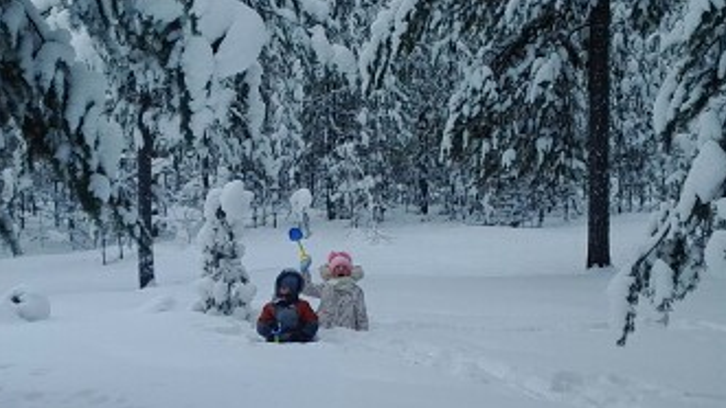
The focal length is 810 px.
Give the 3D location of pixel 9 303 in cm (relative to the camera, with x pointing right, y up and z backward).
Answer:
(-498, -140, -1102)

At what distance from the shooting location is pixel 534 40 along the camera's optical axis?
14161 mm

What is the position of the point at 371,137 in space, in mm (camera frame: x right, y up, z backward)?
(284, 2534, -31680)

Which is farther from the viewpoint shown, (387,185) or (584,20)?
(387,185)

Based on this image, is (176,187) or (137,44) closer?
(137,44)

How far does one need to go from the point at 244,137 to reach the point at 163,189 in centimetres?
2814

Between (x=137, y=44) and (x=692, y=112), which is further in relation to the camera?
(x=692, y=112)

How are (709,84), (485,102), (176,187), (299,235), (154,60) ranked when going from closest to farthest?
1. (154,60)
2. (709,84)
3. (299,235)
4. (485,102)
5. (176,187)

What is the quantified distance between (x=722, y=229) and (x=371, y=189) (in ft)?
89.9

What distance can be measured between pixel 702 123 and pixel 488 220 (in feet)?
111

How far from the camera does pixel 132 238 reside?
15.7 feet

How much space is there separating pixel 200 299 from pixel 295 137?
17.1 meters

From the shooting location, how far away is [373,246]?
24361mm

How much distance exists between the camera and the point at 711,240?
4.49 m

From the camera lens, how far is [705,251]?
4649 mm

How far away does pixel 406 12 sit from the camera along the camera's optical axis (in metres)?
11.5

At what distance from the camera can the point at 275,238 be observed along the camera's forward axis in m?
28.8

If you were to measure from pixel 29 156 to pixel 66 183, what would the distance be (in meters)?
0.39

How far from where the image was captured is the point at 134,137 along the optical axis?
16.8 metres

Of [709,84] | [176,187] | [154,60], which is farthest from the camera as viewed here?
[176,187]

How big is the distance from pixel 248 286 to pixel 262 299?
8.77 ft

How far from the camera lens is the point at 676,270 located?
4861mm

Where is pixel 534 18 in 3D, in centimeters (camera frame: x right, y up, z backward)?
(276, 301, -1390)
